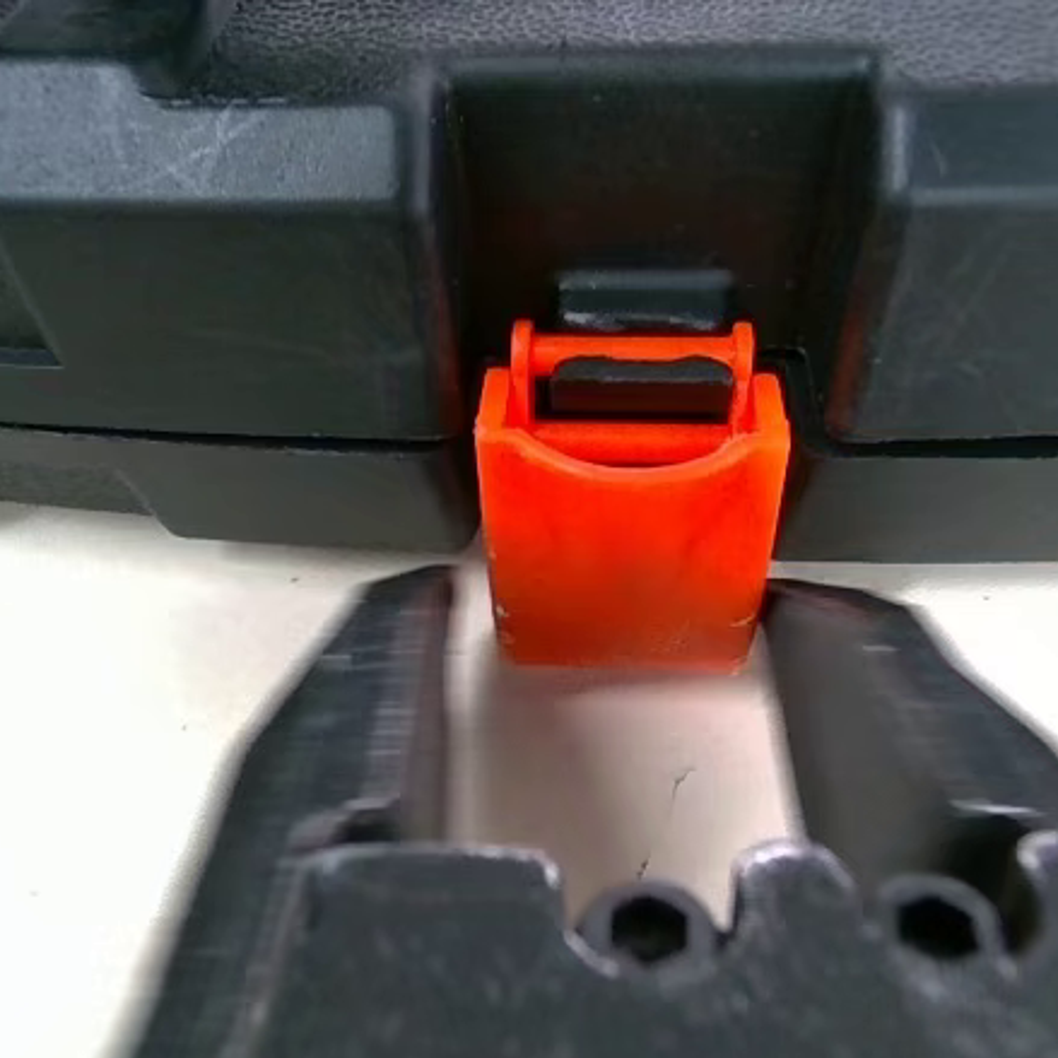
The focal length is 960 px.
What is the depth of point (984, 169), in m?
0.065
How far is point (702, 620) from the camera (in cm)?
9.8
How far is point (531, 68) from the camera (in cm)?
6.8
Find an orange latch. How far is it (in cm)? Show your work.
Pixel: (632, 516)
Opposite edges: (481, 492), (785, 499)
Span in the image = √((785 - 481)² + (499 - 492)²) = 304 px
True span ≈ 2.6 cm
Distance = focal length · true span / span in the image = 960 · 2.6 / 304 = 8.2 cm
